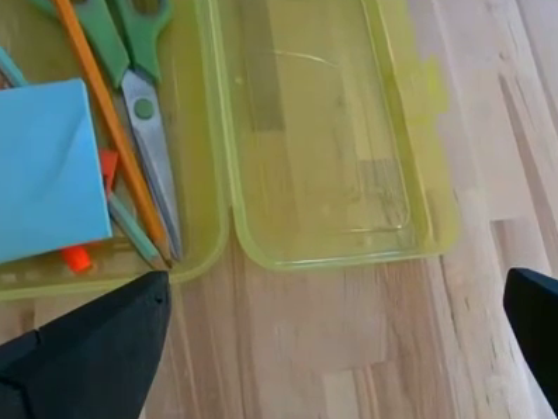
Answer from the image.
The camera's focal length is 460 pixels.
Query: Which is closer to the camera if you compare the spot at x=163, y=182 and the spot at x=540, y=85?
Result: the spot at x=163, y=182
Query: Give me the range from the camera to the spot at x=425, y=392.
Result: approximately 25.5 cm
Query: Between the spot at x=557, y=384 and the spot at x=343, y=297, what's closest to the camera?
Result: the spot at x=557, y=384
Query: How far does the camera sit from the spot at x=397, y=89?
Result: approximately 30.6 cm
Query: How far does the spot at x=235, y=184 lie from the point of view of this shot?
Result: approximately 22.8 cm
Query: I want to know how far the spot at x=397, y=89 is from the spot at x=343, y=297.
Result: approximately 14.7 cm
